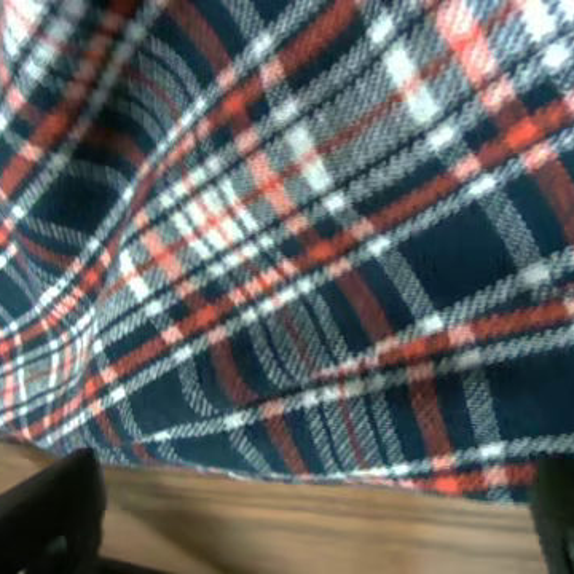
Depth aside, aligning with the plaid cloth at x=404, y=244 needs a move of 1.6cm to the right and 3.2cm up.
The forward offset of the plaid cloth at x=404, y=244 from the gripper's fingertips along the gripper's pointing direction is 3.6cm.
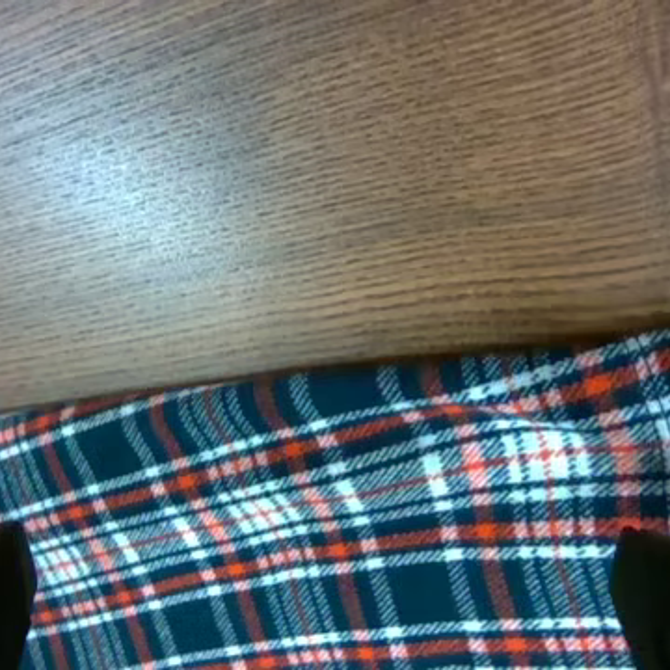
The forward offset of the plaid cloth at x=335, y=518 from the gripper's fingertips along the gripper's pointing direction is 7.5cm.
